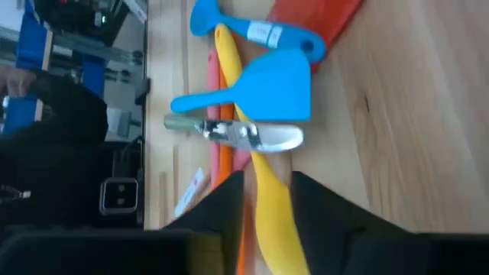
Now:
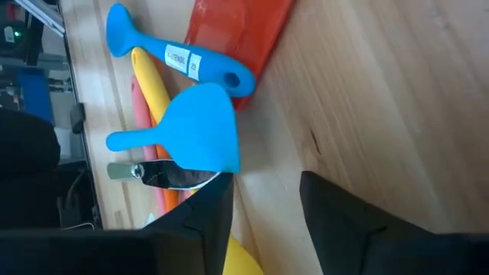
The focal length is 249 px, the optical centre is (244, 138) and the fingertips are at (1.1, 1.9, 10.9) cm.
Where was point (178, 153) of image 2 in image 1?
[249, 106]
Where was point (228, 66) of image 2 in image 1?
[305, 35]
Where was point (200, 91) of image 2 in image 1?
[280, 53]
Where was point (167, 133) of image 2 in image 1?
[241, 91]
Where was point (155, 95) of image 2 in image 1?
[231, 63]
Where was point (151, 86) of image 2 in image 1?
[229, 56]
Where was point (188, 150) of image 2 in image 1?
[260, 104]
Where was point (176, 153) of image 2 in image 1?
[247, 107]
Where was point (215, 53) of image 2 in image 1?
[294, 27]
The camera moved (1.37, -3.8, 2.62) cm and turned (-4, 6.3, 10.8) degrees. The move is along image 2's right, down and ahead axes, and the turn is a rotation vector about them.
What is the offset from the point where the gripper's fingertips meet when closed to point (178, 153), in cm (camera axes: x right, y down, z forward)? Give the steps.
In image 1: (249, 106)
Lens distortion: small
Corrected for the turn = (249, 106) rotated by (4, -6.3, -10.8) degrees = (214, 90)
Parallax in y = 90 - 153 = -63 px
Pixels from centre = 90 - 138 = -48 px
Depth = (focal length × move down - pixels from centre × move ahead) / parallax = (249 × (-3.8) - (-48) × 2.62) / (-63) = (-946.2 - (-125.76)) / (-63) = -820.44 / (-63) = 13.0 cm
Right of the camera = (x - centre x) × depth / focal length = (178 - 244) × 13.0 / 249 = -3.4 cm
Down from the camera = (y - centre y) × depth / focal length = (153 - 138) × 13.0 / 249 = 0.8 cm
Offset = (right, down, depth) - fingertips = (-3.4, 0.8, 13.0) - (1.1, 1.9, 10.9) = (-4.5, -1.1, 2.1) cm
Between the fingers? no
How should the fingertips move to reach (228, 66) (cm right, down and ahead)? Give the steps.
In image 1: (305, 35)
Lens distortion: small
Corrected for the turn = (305, 35) rotated by (4, -6.3, -10.8) degrees = (256, 9)
Parallax in y = 9 - 66 = -57 px
Pixels from centre = 9 - 138 = -129 px
Depth = (focal length × move down - pixels from centre × move ahead) / parallax = (249 × (-3.8) - (-129) × 2.62) / (-57) = (-946.2 - (-337.98)) / (-57) = -608.22 / (-57) = 10.7 cm
Right of the camera = (x - centre x) × depth / focal length = (228 - 244) × 10.7 / 249 = -0.7 cm
Down from the camera = (y - centre y) × depth / focal length = (66 - 138) × 10.7 / 249 = -3.1 cm
Offset = (right, down, depth) - fingertips = (-0.7, -3.1, 10.7) - (1.1, 1.9, 10.9) = (-1.8, -5.0, -0.2) cm
Between the fingers? no
